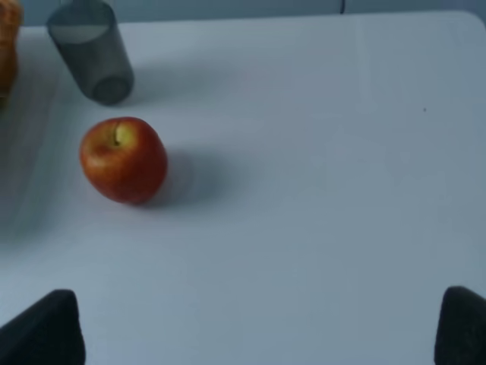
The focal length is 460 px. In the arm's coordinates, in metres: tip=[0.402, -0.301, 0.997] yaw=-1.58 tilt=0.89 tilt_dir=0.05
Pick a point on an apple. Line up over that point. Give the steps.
Apple: at (122, 151)
Spot straight below the gripper: below the image
Error right in the image ≈ -0.125 m
Error up in the image ≈ 0.193 m
Image right, in the arm's axes = (cos(yaw), sin(yaw)) = (cos(-1.58), sin(-1.58)) = (-0.009, -1.000)
Image up, in the arm's axes = (-sin(yaw), cos(yaw)) = (1.000, -0.009)
Move = error right * image right + error up * image up = -0.125 * (-0.009, -1.000) + 0.193 * (1.000, -0.009) = (0.194, 0.123) m
Goal = tip + move = (0.402, -0.301) + (0.194, 0.123) = (0.596, -0.178) m
Length of the move = sqrt(0.194^2 + 0.123^2) = 0.230 m
Lined up to begin with (within 0.02 m)? 0.230 >= 0.02, so no
